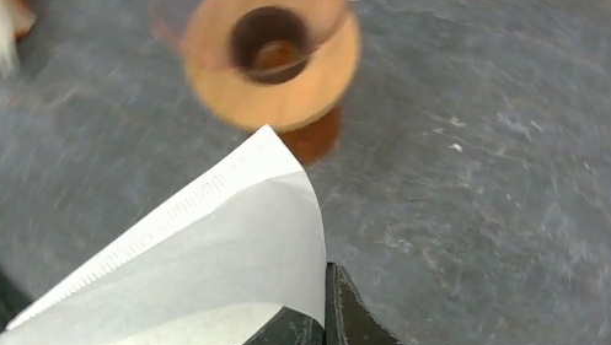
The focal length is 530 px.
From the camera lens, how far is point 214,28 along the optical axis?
1.239 feet

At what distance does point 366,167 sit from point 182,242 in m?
0.34

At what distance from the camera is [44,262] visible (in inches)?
19.23

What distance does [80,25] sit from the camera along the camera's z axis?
0.56 m

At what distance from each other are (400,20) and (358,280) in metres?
0.26

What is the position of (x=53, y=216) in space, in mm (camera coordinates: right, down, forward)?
(-233, 42, 500)

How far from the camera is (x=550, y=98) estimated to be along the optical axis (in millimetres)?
490

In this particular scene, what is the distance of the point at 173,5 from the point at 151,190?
0.633 feet

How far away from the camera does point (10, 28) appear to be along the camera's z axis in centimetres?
50.5

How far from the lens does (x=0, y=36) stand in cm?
50.4

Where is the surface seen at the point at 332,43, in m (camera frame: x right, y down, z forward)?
(0.019, -0.087, 0.366)

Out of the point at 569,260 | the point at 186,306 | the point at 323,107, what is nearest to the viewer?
the point at 186,306

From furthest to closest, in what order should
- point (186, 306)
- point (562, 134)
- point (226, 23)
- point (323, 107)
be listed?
point (562, 134) → point (226, 23) → point (323, 107) → point (186, 306)

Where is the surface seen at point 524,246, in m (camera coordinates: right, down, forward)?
(0.194, 0.065, 0.454)

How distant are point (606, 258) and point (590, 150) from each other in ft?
0.33

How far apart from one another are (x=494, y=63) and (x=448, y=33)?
5.3cm

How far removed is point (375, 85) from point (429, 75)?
0.05 m

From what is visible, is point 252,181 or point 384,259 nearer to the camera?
point 252,181

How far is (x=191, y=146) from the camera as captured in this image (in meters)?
0.51

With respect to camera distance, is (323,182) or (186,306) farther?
(323,182)

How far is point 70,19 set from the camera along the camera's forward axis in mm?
559

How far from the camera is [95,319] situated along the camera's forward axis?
16.2 cm

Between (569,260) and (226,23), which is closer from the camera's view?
(226,23)
